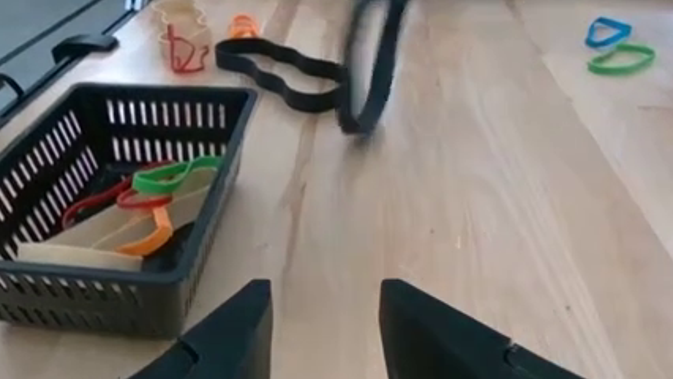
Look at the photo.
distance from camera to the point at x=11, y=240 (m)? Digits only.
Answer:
0.221
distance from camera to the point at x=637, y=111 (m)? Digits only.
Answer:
0.407
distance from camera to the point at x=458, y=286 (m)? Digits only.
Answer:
0.251
